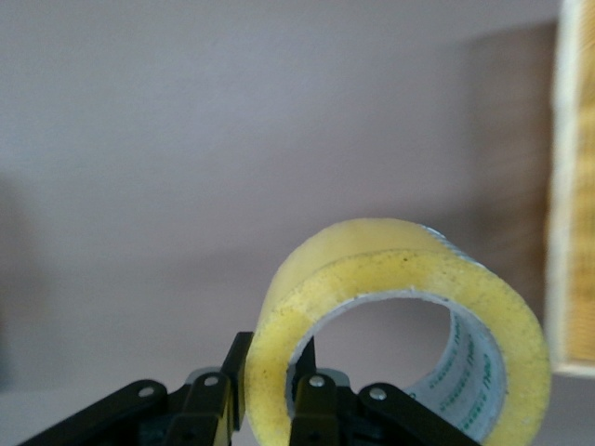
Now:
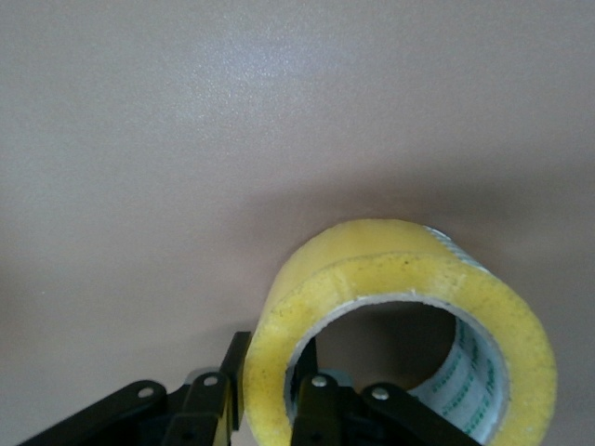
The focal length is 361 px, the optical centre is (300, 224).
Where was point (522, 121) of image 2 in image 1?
[294, 233]
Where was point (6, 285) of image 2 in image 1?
[49, 287]
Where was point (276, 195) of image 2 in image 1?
[188, 254]
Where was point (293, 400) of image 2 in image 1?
moved
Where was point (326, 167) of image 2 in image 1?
[211, 244]
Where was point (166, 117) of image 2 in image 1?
[138, 214]
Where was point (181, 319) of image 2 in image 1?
[140, 310]
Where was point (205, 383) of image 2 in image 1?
on the gripper
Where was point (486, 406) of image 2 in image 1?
moved
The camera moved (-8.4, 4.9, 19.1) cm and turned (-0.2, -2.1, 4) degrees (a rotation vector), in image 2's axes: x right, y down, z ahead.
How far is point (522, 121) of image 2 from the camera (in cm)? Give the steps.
Match in image 1: (294, 233)
Lens distortion: small
Corrected for the turn = (294, 233) rotated by (0.2, 2.1, -4) degrees = (308, 232)
Shift in x = 308 - 522 = -214 px
Pixels from centre = 308 - 300 = 8 px
Depth = (focal length × move right - pixels from centre × move ahead) / shift = (361 × (-8.4) - 8 × 19.1) / (-214) = (-3032.4 - 152.8) / (-214) = -3185.2 / (-214) = 14.9 cm
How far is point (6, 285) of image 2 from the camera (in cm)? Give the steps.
Match in image 1: (49, 287)
Lens distortion: small
Corrected for the turn = (49, 287) rotated by (0.2, 2.1, -4) degrees = (73, 301)
Shift in x = 73 - 6 = 67 px
Pixels from centre = 73 - 300 = -227 px
Depth = (focal length × move right - pixels from centre × move ahead) / shift = (361 × (-8.4) - (-227) × 19.1) / 67 = (-3032.4 - (-4335.7)) / 67 = 1303.3 / 67 = 19.5 cm
